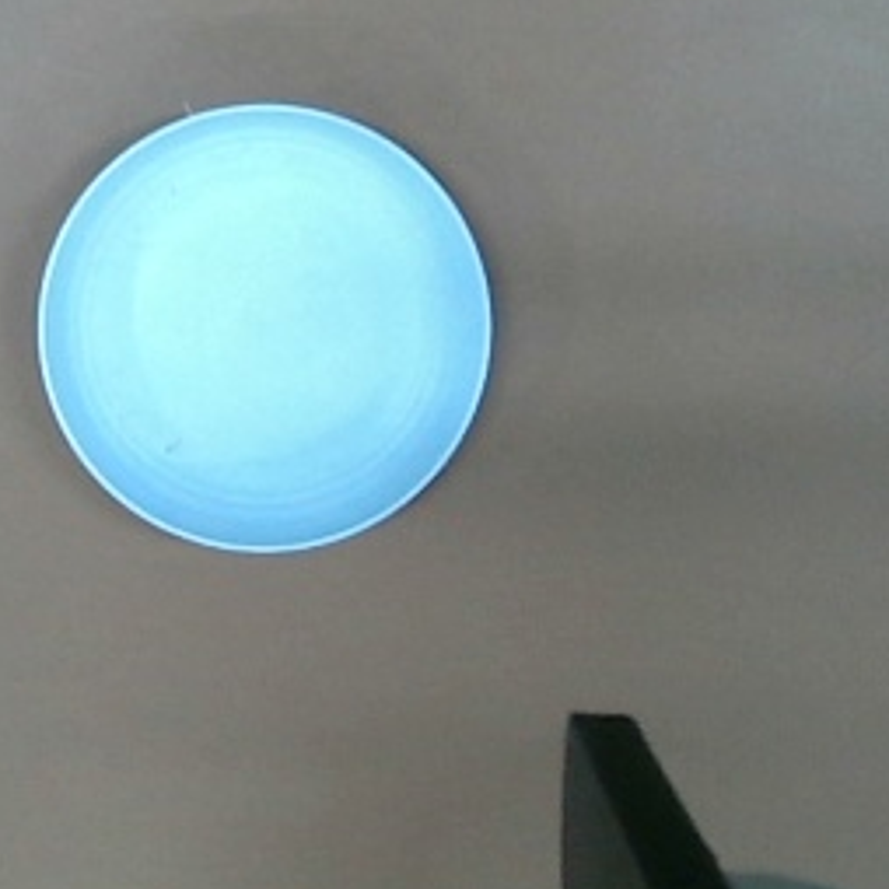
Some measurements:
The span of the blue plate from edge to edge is 0.198 metres.
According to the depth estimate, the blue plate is 0.617 metres from the camera.
